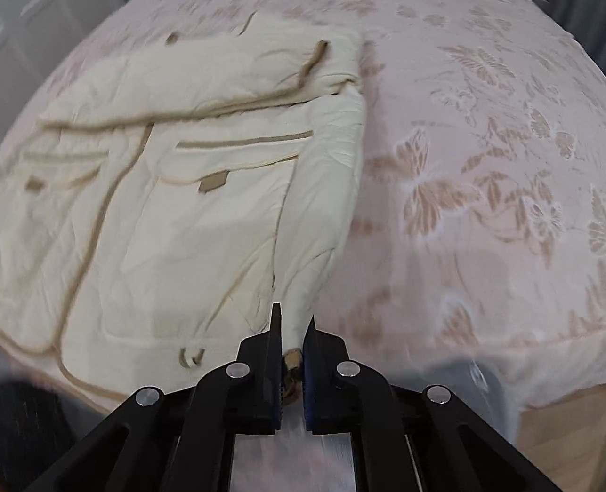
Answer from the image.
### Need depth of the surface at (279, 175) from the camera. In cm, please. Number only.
22.7

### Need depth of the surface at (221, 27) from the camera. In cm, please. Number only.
45.5

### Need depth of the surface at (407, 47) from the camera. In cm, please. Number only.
38.0

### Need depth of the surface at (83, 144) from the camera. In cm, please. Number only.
29.8

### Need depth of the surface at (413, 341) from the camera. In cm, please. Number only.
22.1

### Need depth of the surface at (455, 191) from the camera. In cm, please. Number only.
26.5

